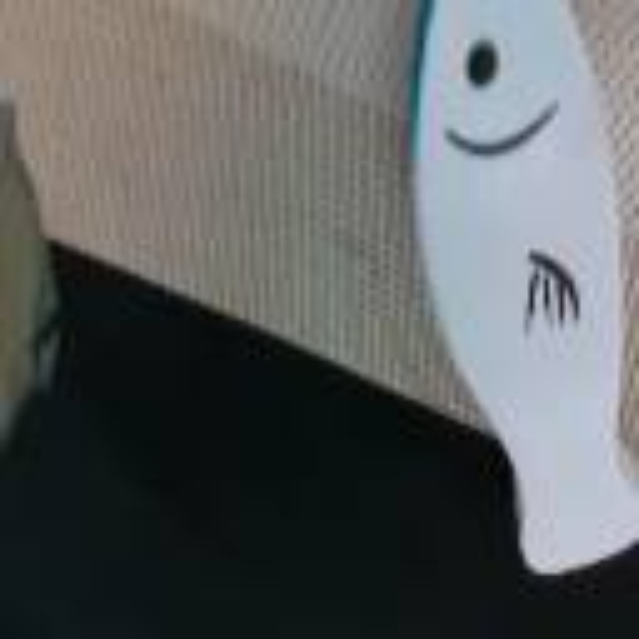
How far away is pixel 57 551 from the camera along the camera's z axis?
0.481ft

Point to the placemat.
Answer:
(227, 177)

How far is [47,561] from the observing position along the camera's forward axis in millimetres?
147

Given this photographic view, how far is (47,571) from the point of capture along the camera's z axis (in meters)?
0.148
